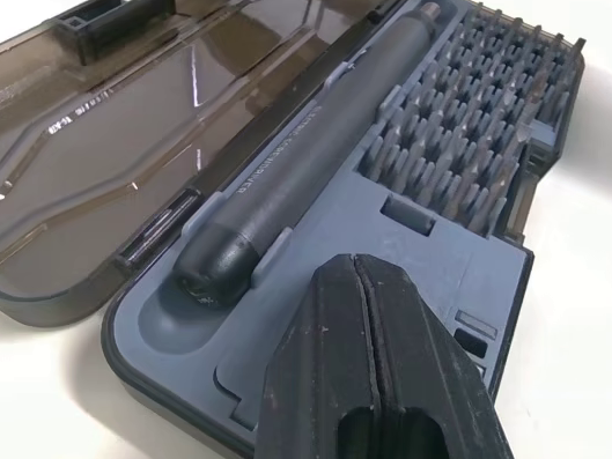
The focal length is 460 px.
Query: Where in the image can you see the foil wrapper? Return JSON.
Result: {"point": null}
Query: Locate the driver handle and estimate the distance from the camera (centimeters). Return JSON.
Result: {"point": [322, 152], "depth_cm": 12.1}
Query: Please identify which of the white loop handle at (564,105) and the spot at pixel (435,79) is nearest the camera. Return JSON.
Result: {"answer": null}
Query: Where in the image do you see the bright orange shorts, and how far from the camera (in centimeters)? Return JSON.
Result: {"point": null, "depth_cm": null}
